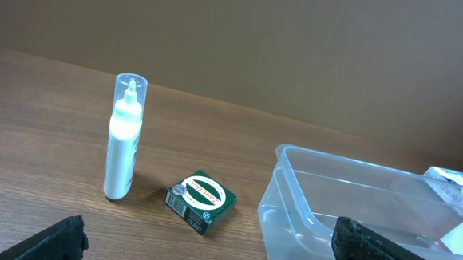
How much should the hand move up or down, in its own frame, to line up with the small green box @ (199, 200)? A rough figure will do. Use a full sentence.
In the gripper's frame, the vertical correction needed to align with the small green box @ (199, 200) is 122 mm down.
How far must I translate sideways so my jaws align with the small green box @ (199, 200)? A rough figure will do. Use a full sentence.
Seen from the wrist camera, the small green box is offset from the fingertips by 12 mm left.
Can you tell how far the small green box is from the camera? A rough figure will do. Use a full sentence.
From where the picture was taken, the small green box is about 297 mm away.
